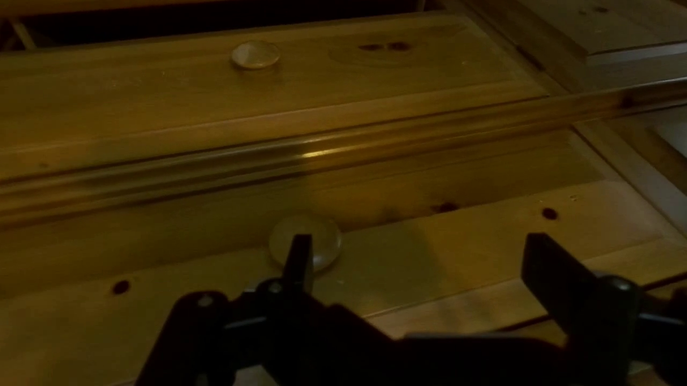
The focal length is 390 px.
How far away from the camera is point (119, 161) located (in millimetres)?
293

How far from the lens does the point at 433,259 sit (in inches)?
9.97

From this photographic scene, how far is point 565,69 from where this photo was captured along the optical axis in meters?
0.42

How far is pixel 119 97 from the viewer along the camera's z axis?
1.110 ft

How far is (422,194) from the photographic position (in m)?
0.29

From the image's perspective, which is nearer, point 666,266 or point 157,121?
point 666,266

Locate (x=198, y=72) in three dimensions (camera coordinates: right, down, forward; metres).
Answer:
(-0.138, -0.116, 0.369)

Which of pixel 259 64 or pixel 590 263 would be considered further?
pixel 259 64

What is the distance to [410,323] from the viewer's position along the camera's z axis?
0.733ft

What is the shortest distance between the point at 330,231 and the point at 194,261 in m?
0.09

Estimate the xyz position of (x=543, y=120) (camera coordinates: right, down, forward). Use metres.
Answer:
(0.179, -0.068, 0.355)

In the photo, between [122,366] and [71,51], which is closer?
[122,366]

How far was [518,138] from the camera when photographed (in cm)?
34.5

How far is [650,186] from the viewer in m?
0.31

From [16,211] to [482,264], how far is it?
0.31 meters

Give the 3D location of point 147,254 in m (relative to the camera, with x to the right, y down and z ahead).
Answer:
(-0.125, 0.037, 0.250)

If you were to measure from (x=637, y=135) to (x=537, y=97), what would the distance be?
9.1cm

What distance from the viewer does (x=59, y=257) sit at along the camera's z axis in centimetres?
24.7

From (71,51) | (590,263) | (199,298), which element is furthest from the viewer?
(71,51)

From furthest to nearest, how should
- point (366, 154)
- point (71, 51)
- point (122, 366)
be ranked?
point (71, 51) → point (366, 154) → point (122, 366)

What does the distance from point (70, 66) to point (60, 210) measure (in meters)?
0.17

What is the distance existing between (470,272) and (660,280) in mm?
122

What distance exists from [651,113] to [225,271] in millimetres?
408
